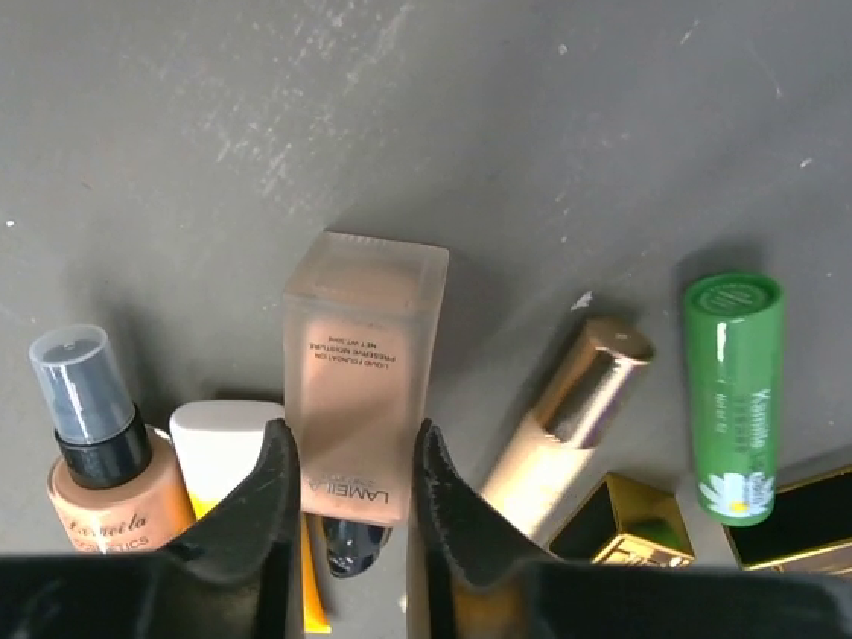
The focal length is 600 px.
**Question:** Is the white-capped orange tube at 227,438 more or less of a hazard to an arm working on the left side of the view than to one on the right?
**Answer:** more

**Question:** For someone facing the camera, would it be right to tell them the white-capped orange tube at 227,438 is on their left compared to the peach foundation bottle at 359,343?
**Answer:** no

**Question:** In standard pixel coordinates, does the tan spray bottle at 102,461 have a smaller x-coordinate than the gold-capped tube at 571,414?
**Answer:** yes

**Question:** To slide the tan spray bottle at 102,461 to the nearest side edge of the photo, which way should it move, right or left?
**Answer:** left

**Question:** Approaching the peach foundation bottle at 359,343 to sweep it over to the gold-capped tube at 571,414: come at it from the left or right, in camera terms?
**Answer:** left

